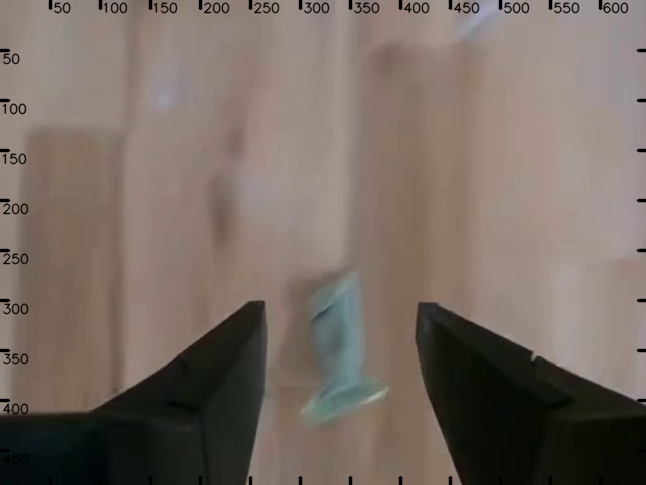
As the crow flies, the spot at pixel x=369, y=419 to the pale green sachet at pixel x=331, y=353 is 3.1 centimetres.
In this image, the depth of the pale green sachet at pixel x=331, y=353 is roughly 17.2 centimetres.
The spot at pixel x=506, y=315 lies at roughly 18.2 centimetres from the camera.
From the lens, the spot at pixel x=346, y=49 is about 18.4 centimetres away.
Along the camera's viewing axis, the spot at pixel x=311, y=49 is 18.3 centimetres out.
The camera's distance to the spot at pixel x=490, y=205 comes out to 18.5 centimetres.
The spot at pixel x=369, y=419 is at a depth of 17.5 centimetres.
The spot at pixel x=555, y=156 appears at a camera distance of 18.8 centimetres.
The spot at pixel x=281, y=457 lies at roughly 17.1 centimetres from the camera.
